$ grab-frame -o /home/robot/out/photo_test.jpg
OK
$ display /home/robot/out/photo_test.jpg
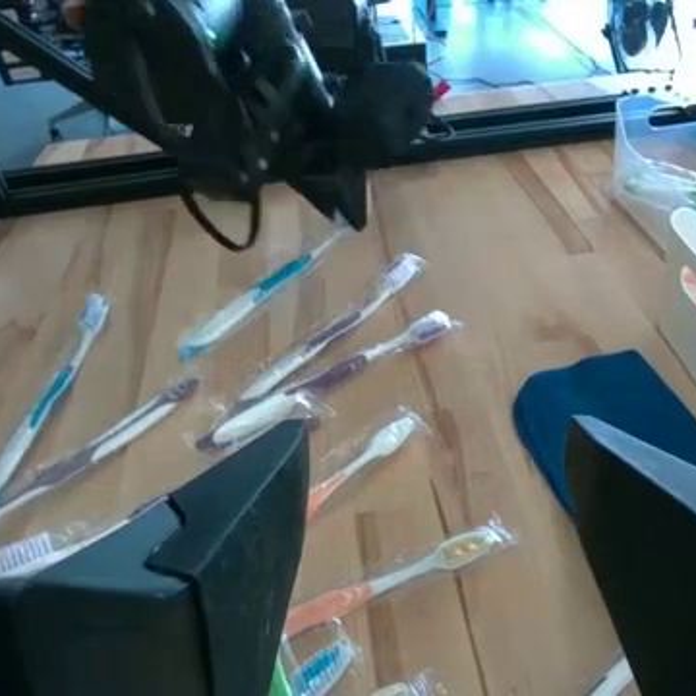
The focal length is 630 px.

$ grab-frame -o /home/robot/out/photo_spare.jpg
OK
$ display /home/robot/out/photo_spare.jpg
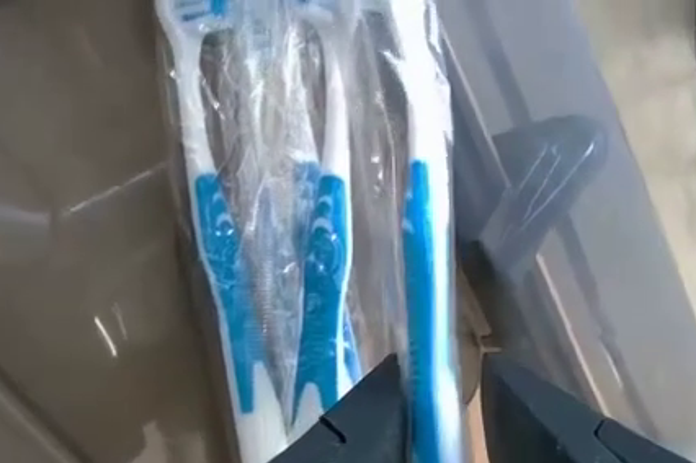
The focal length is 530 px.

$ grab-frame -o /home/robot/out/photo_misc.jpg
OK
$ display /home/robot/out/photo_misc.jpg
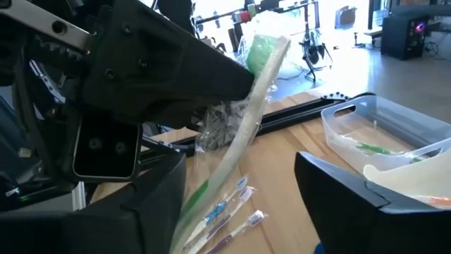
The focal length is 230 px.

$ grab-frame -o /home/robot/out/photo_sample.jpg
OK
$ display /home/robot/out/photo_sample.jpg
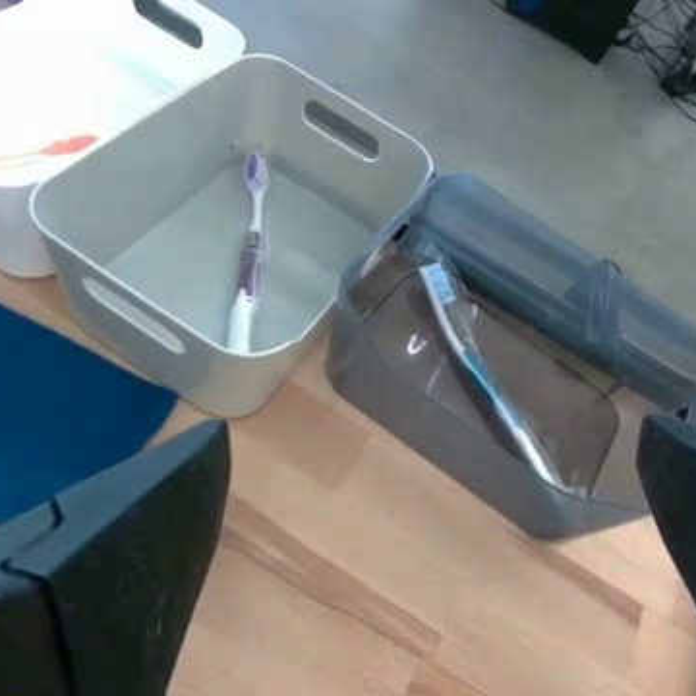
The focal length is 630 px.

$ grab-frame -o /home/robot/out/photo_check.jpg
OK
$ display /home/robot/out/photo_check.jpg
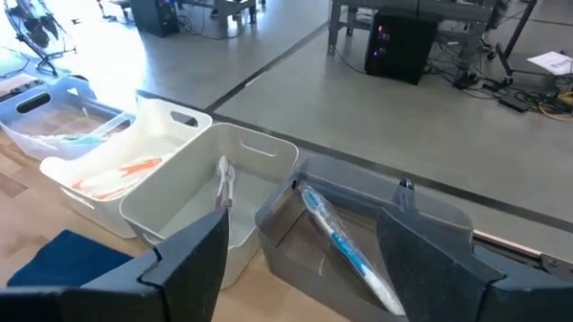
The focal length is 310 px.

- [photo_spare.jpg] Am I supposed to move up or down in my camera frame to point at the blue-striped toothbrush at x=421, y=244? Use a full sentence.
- Judging by the wrist camera, the tool tip reaches alignment with the blue-striped toothbrush at x=421, y=244 by moving up.
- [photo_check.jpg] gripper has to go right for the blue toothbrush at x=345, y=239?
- yes
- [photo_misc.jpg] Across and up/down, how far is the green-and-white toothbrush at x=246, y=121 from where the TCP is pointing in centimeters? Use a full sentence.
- The sideways and vertical offset from the gripper's axis to the green-and-white toothbrush at x=246, y=121 is 0.2 cm to the left and 2.5 cm up.
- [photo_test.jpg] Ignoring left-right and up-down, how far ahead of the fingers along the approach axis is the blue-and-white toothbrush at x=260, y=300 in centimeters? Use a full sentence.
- The axial distance from the jaws to the blue-and-white toothbrush at x=260, y=300 is 37.1 cm.
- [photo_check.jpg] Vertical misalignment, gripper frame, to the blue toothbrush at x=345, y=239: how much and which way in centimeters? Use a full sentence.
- In the tool frame, the up-or-down offset from the tool line to the blue toothbrush at x=345, y=239 is 14.5 cm down.
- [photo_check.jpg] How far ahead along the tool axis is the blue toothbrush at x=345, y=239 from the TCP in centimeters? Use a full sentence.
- The fingertips would come level with the blue toothbrush at x=345, y=239 after a forward move of 21.1 cm.
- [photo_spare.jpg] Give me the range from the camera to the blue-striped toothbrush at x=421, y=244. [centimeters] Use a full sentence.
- Relative to the camera, the blue-striped toothbrush at x=421, y=244 sits at a depth of 9.9 cm.
